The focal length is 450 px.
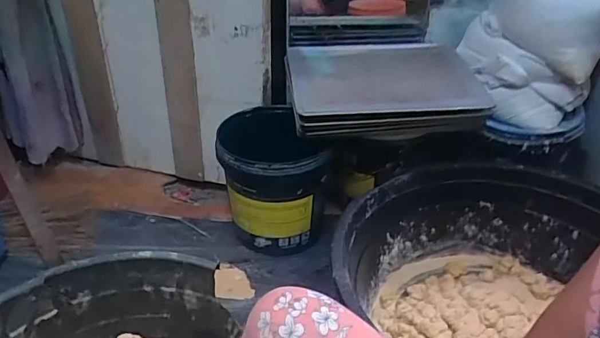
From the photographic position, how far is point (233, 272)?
3.819 feet

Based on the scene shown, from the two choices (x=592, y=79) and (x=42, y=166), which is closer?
(x=592, y=79)

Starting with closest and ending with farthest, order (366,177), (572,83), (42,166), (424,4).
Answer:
(572,83), (366,177), (42,166), (424,4)

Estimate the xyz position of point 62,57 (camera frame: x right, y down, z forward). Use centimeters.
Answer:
(-75.2, -35.5, 143.1)

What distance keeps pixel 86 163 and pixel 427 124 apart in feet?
3.841

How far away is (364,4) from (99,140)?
1.122 metres

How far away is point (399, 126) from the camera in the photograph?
1.032 meters

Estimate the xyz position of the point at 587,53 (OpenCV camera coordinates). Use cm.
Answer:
(64.6, -25.9, 101.3)

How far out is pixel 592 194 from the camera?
3.447 ft

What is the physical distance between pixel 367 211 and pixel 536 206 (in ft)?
1.410

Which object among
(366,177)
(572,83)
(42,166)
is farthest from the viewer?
(42,166)

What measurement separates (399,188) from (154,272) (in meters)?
0.586

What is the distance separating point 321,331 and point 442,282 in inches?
28.30

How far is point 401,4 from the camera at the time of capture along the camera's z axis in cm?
179.4

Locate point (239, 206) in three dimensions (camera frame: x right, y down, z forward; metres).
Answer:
(-0.157, 0.097, 1.174)

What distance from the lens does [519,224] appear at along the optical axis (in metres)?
1.131

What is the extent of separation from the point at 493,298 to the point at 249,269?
0.593 meters

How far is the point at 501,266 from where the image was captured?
1.155 m

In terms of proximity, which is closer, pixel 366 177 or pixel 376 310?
pixel 376 310

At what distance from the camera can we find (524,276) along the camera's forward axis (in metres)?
1.119

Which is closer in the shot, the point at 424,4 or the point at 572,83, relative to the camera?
the point at 572,83

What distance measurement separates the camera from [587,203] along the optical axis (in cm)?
105.1

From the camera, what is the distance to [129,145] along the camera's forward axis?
4.983 ft
